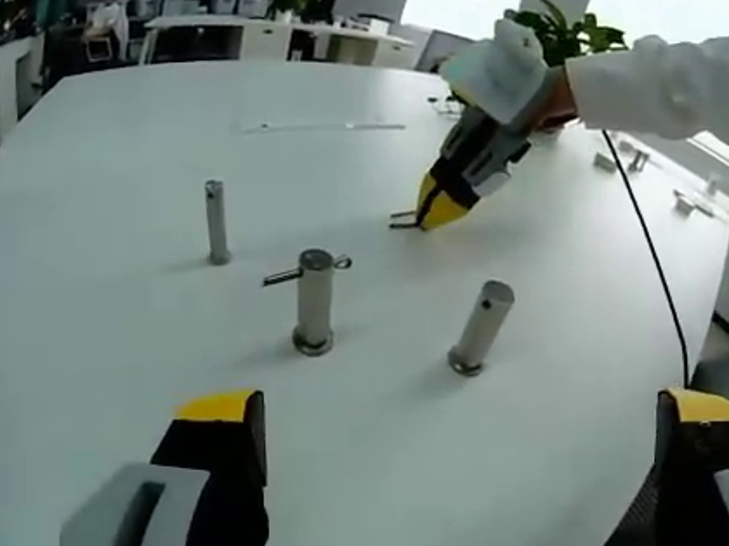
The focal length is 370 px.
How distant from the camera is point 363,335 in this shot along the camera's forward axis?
24.2 centimetres

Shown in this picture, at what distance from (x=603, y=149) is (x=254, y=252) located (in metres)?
1.114

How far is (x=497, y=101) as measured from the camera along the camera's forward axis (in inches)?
9.34

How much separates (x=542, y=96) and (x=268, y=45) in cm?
284.6

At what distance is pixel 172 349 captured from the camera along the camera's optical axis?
205mm

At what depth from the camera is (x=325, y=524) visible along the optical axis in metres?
0.145

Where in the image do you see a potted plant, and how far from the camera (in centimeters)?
(570, 32), 64.2 centimeters

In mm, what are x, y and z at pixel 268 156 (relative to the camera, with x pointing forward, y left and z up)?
(426, 123, 137)

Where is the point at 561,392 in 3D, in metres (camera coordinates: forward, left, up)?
(0.220, -0.132, -0.088)

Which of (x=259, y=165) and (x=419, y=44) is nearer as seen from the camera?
(x=259, y=165)

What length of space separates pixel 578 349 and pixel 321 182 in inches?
12.05

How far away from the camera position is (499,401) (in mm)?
213

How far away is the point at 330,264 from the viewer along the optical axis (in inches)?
7.55

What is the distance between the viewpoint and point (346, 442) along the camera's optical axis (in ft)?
0.596

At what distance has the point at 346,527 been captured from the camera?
0.145 m

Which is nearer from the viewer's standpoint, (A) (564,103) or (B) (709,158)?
(A) (564,103)

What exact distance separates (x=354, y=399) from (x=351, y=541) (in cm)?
8.4

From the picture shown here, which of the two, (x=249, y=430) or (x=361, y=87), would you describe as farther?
(x=361, y=87)
